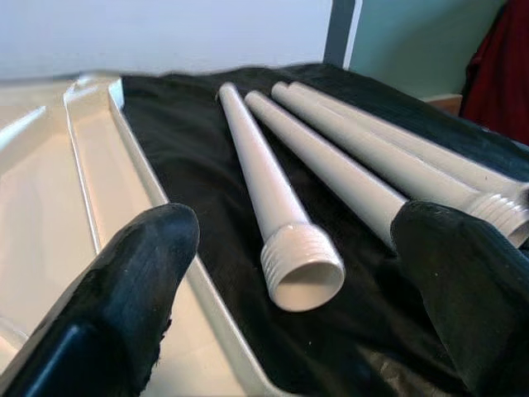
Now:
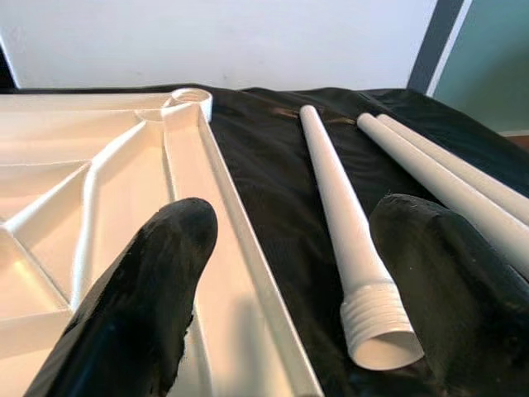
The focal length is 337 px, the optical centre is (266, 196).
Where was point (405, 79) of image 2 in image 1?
[320, 54]
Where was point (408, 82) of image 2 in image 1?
[324, 56]
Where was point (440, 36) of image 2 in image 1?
[346, 11]
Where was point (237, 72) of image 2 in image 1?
[152, 59]
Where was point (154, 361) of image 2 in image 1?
on the gripper
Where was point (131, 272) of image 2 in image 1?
on the gripper
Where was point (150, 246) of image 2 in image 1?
on the gripper
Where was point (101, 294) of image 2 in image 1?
on the gripper
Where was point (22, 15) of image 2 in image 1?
out of view
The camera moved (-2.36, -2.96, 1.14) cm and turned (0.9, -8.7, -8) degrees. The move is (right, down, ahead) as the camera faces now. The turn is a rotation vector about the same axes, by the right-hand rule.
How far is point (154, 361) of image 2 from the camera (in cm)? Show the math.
Match in image 1: it moves with the camera, so can't triangulate
Estimated depth ~ 6.3 cm
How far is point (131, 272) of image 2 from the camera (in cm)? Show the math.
Match in image 1: it moves with the camera, so can't triangulate
Estimated depth ~ 6.2 cm
